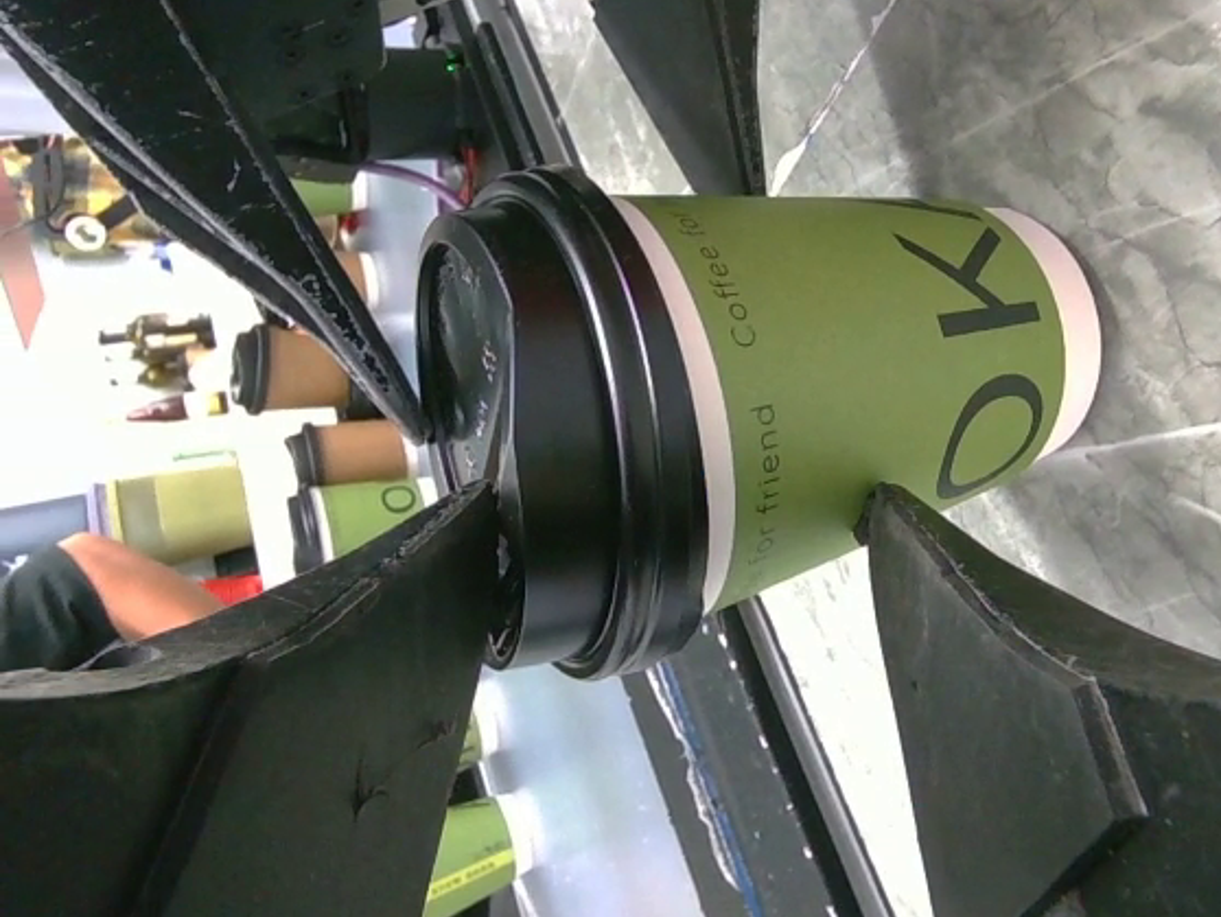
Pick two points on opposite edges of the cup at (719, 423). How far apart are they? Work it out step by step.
Real size: about 13.0 cm
Edges: (434, 423), (1079, 423)
Size in the image = 1079 - 434 = 645 px
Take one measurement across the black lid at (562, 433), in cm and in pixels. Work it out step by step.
Real size: about 7.8 cm
Edges: (516, 177), (606, 672)
Size in the image = sqrt((606 - 516)^2 + (672 - 177)^2) = 503 px
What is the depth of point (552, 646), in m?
0.129
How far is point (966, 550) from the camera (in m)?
0.110
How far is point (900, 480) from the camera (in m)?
0.147
